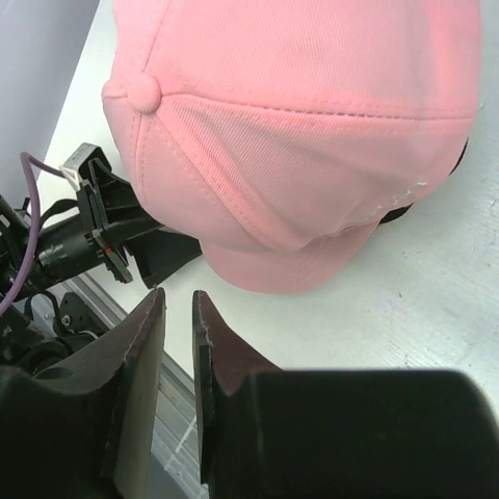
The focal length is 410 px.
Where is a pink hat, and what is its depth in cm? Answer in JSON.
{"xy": [276, 124], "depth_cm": 15.1}
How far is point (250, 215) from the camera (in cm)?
18.3
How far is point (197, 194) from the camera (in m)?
0.182
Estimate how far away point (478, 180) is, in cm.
29.8
